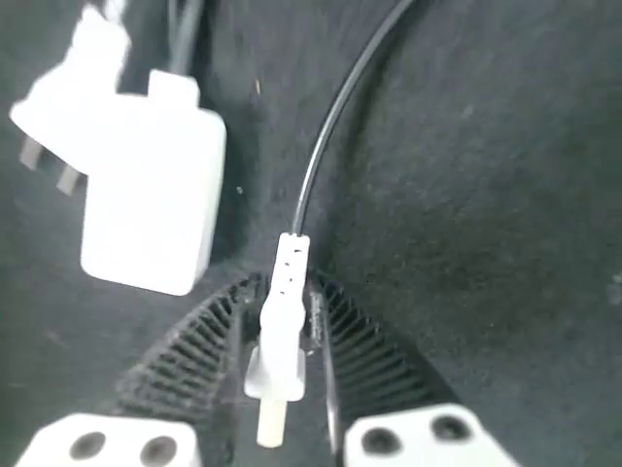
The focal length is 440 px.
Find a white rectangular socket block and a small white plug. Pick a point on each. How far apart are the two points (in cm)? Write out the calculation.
White rectangular socket block: pixel (158, 153), depth ~ 10.5 cm
Small white plug: pixel (277, 370), depth ~ 11.8 cm
Offset in the image plane ~ 6.2 cm
Depth offset = 11.8 - 10.5 = 1.3 cm
Straight-line distance = sqrt(offset in the image plane**2 + depth offset**2) = sqrt(6.2**2 + 1.3**2) = 6.3 cm
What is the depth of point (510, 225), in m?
0.130
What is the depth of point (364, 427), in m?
0.075
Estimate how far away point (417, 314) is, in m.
0.140
